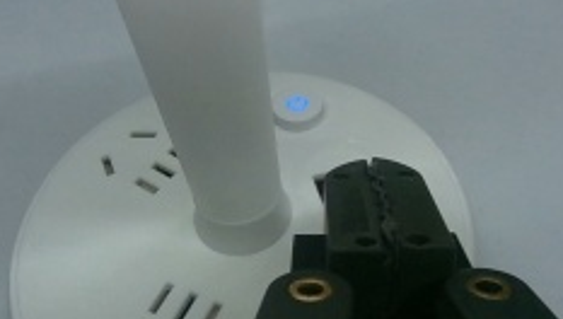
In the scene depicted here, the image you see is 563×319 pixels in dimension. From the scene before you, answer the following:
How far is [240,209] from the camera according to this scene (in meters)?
0.121

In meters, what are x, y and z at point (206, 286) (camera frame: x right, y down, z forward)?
(-0.017, 0.030, 0.124)

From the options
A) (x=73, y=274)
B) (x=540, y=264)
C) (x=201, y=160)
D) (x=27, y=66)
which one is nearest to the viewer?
(x=201, y=160)

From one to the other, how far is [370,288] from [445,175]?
73 millimetres

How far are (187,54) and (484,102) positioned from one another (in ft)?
0.471

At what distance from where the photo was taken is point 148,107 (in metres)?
0.169

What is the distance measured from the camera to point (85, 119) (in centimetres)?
21.0

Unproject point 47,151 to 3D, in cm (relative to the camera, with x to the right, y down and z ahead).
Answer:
(-8.6, -0.3, 20.1)

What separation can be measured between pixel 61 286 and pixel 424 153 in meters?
0.100

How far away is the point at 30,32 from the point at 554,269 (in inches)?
9.39

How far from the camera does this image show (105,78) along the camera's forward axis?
0.225 meters

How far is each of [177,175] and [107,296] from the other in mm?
38

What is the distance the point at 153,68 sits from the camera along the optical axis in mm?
95

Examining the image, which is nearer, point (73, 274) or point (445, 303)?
point (445, 303)

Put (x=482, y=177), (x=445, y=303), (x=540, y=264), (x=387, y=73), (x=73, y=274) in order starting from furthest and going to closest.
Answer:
(x=387, y=73), (x=482, y=177), (x=540, y=264), (x=73, y=274), (x=445, y=303)

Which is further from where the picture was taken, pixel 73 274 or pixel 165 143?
pixel 165 143

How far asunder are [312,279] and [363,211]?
18 millimetres

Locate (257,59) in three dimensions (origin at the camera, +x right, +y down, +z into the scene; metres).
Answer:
(-0.004, -0.018, 0.098)

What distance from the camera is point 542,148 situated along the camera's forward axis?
0.596 ft

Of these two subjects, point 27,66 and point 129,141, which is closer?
point 129,141

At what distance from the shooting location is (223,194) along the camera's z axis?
0.117 meters

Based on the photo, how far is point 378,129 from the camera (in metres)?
0.153

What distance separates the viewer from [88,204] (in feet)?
0.474
